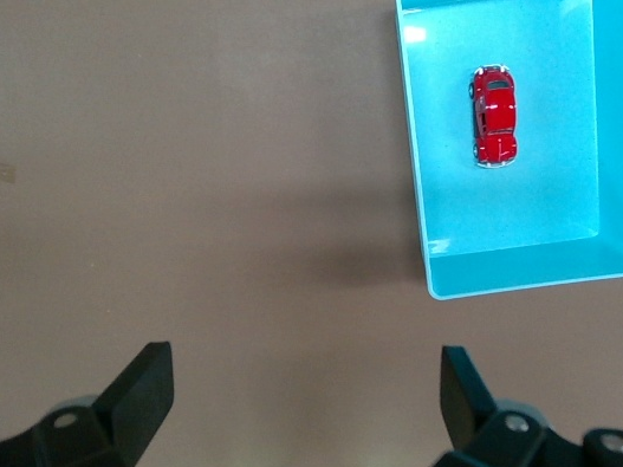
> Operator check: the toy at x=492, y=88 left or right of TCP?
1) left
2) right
2
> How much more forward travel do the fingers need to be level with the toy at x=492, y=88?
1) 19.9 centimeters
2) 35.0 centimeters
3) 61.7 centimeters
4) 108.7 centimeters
2
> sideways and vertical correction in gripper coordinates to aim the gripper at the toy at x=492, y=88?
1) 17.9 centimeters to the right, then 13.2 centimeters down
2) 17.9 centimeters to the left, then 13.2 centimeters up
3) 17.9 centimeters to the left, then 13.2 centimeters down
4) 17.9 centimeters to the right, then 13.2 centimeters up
4
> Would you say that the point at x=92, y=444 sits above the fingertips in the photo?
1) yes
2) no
2
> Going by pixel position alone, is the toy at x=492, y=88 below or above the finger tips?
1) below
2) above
2
